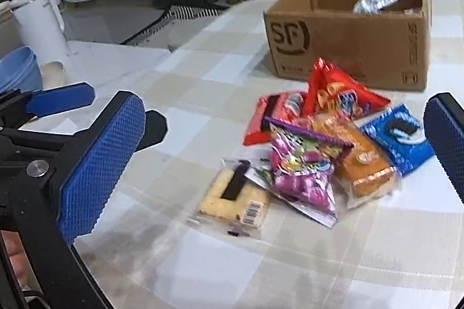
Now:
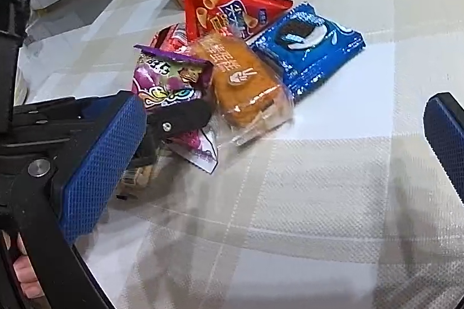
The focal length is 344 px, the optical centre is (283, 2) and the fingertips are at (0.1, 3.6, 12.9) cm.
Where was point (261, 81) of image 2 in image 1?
[379, 162]
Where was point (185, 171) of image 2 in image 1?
[303, 222]
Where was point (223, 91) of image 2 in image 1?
[350, 166]
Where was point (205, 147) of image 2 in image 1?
[331, 208]
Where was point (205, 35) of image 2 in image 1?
[320, 113]
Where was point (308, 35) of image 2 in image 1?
[412, 134]
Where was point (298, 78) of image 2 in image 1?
[403, 165]
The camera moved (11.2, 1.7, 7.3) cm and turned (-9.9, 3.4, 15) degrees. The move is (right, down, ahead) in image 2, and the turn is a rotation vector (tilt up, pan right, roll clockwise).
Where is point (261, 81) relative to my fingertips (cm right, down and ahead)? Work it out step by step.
Same point in image 1: (379, 162)
Lens distortion: too large to triangulate
Depth ≈ 22.2 cm
Right of the camera = (x − centre x) × depth / focal length = (261 − 283) × 22.2 / 344 = -1.4 cm
Down from the camera = (y − centre y) × depth / focal length = (81 − 2) × 22.2 / 344 = 5.1 cm
Offset = (right, down, depth) − fingertips = (-1.4, 5.1, 22.2) − (0.1, 3.6, 12.9) = (-1.5, 1.5, 9.3) cm
Between the fingers? no
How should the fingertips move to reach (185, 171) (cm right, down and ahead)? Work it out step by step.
Same point in image 1: (303, 222)
Lens distortion: too large to triangulate
Depth ≈ 22.0 cm
Right of the camera ≈ -7.2 cm
Down from the camera ≈ 12.3 cm
Offset = (right, down, depth) − fingertips = (-7.2, 12.3, 22.0) − (0.1, 3.6, 12.9) = (-7.3, 8.7, 9.1) cm
Between the fingers? no
